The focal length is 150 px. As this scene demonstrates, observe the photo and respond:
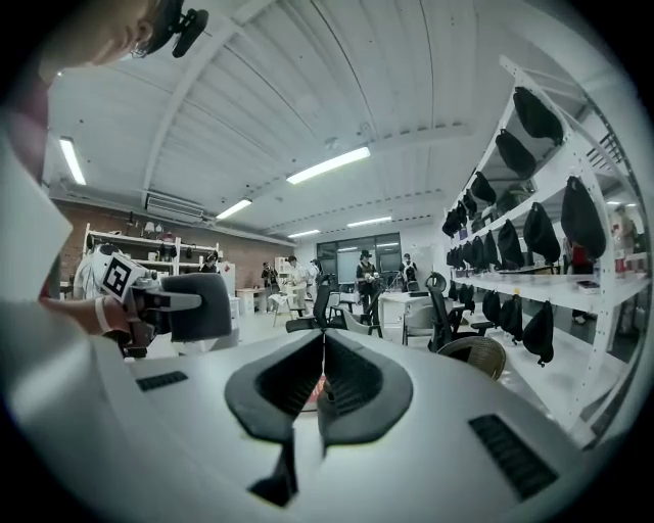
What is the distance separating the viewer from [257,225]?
15.944ft

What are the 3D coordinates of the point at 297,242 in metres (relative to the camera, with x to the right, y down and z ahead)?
(-1.012, -0.452, 5.490)

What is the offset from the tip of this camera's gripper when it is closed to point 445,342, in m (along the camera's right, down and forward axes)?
(1.046, 0.713, 0.933)

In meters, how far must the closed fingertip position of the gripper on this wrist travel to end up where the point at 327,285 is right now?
2.096

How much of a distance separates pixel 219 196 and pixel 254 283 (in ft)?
9.595

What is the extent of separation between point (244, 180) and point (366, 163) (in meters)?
2.182

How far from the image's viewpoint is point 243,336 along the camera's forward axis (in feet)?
8.418

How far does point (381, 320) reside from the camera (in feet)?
7.783

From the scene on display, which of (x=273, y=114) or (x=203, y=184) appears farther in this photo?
(x=203, y=184)

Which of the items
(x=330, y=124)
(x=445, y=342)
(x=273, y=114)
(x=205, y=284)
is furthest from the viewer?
(x=330, y=124)

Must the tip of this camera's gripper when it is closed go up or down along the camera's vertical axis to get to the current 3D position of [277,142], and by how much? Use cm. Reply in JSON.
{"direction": "up", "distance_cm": 157.5}

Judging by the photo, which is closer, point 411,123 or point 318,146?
point 411,123

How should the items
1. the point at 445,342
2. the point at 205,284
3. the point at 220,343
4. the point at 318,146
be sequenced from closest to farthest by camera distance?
the point at 205,284, the point at 220,343, the point at 445,342, the point at 318,146

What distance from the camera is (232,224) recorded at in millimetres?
4295

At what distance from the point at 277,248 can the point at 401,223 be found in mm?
4387

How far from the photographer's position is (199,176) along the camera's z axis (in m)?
2.111

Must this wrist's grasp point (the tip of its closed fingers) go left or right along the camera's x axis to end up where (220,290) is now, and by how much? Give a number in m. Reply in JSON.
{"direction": "left", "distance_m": 0.196}

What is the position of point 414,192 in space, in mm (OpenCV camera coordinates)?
(2050, -1451, 3144)

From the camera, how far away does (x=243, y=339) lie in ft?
8.007

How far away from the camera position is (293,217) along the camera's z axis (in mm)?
4490

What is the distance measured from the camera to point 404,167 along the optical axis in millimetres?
2303

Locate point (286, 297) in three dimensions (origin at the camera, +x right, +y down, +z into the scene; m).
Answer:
(-0.852, 0.928, 3.221)

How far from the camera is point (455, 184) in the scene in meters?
2.598

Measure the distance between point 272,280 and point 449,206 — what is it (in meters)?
5.453

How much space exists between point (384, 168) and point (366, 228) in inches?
104.83

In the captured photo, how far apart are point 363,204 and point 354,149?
2.385m

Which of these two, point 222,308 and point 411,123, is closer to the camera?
point 222,308
